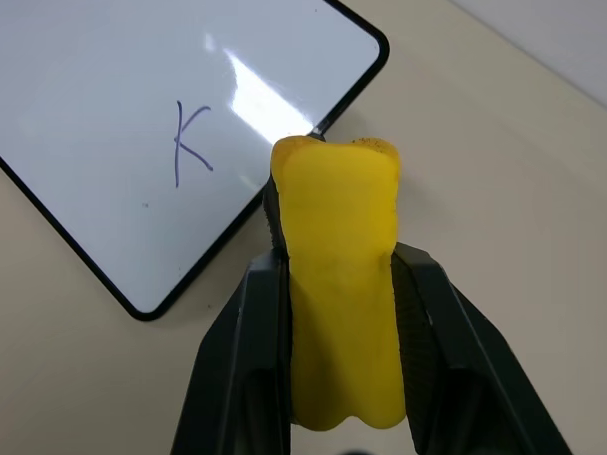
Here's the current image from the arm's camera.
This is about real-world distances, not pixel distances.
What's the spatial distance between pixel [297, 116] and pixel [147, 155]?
3.5 in
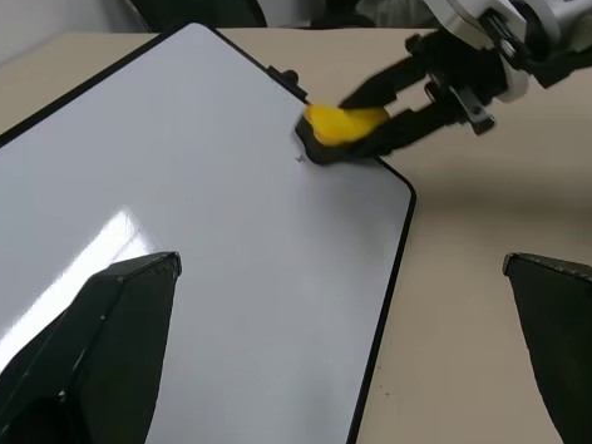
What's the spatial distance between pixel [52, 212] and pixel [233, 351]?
3.5 in
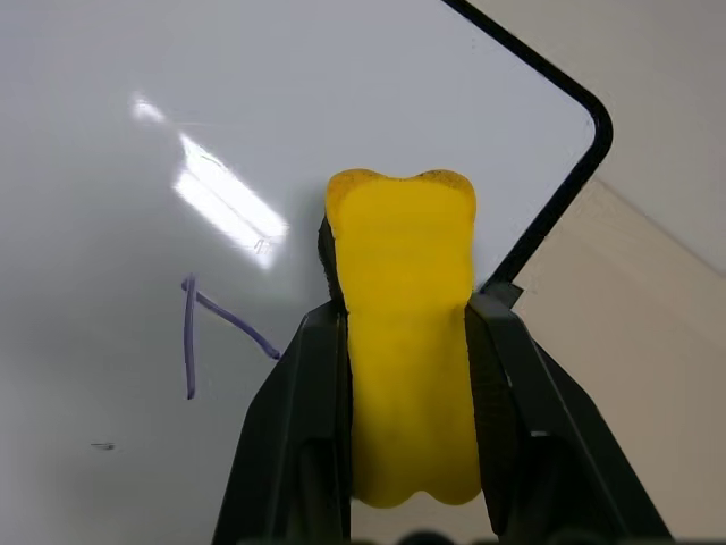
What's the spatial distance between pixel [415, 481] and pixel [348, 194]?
2.3 in
